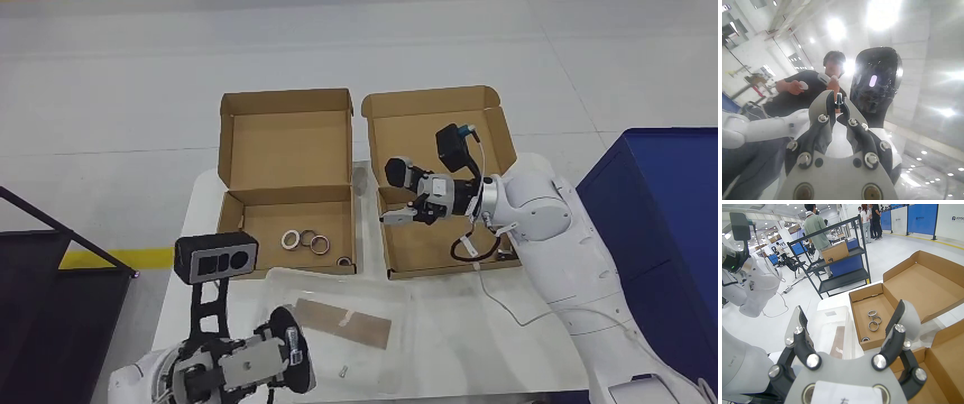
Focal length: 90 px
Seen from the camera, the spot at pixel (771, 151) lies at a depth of 0.52 m.
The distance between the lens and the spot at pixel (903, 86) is 4.26 m.
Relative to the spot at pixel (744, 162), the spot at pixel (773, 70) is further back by 5.71 m.
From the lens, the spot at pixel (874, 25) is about 3.73 m away.
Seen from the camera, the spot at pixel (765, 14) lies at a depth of 4.69 m.
